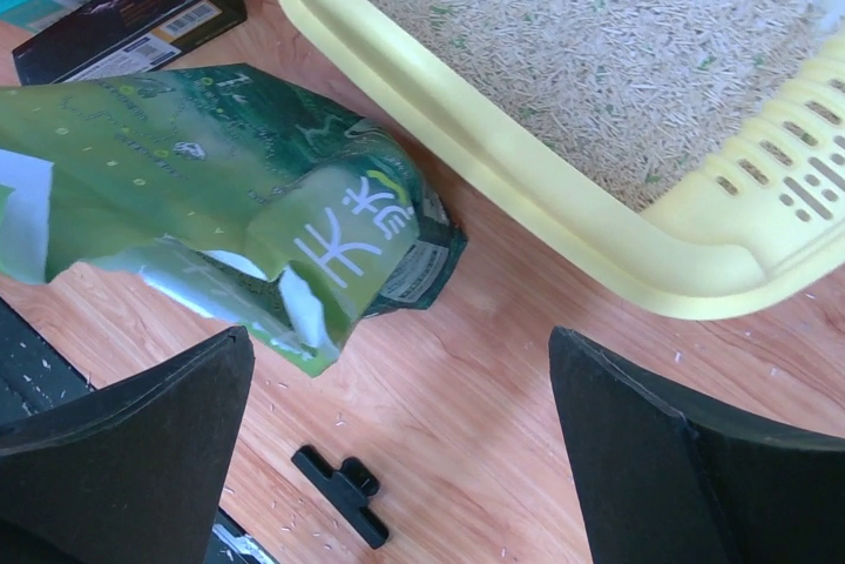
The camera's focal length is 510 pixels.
the green bag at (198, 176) lateral position vs fingertips (inches):
3.2 to the left
distance from camera to the green bag (inches):
8.6
the litter box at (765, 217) forward offset from the fingertips along the tool axis (inches):
3.5
required lateral move for the litter box:
right
